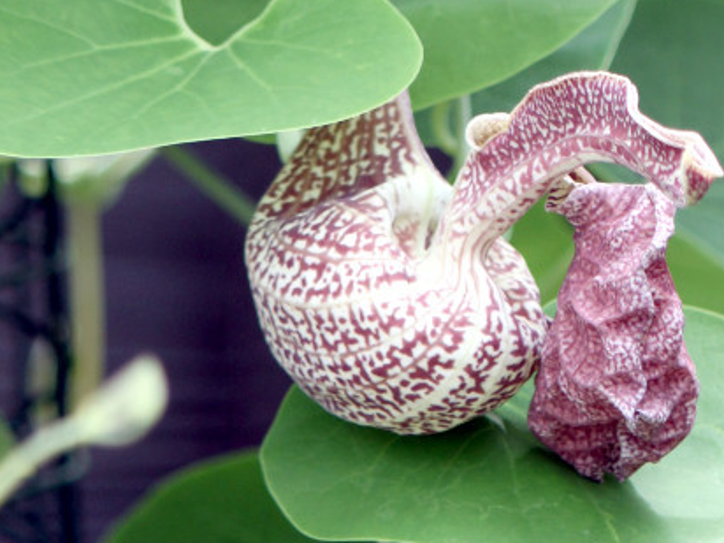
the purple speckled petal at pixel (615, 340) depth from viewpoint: 27.4 cm.
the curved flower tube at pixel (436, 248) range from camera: 28.4 cm.
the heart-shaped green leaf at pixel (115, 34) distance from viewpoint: 29.9 cm.
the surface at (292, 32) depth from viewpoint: 29.4 cm.
